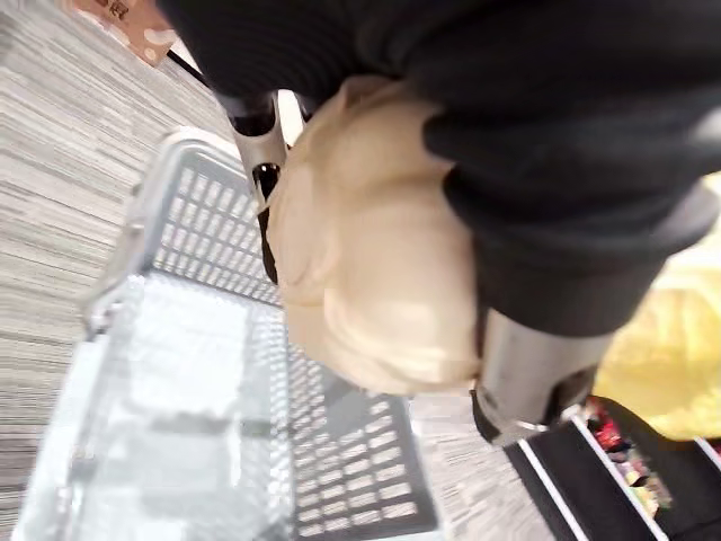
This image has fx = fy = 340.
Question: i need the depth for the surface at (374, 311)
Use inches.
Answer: approximately 3.1 in

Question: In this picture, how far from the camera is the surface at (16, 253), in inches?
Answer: approximately 20.1 in

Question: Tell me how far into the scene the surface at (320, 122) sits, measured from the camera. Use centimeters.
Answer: approximately 8.0 cm

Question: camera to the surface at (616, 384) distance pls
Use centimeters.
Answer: approximately 11.3 cm

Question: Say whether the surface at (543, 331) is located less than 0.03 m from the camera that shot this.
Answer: no

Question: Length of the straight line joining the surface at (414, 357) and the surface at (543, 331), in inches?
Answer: approximately 1.1 in

